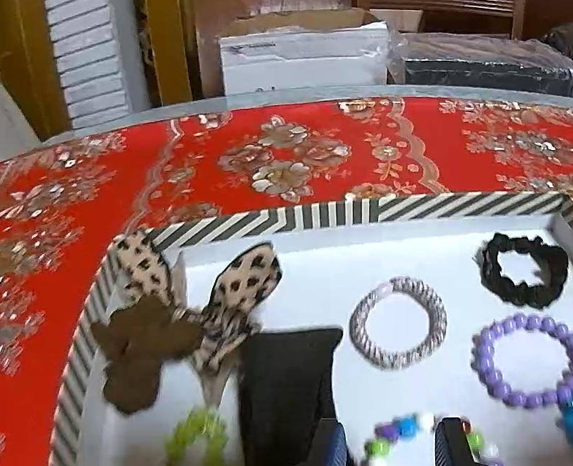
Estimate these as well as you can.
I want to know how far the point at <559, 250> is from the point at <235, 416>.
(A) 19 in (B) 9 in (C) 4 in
(B)
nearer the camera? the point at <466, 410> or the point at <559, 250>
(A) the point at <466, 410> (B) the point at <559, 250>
(A)
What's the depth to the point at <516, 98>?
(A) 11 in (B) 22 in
(B)
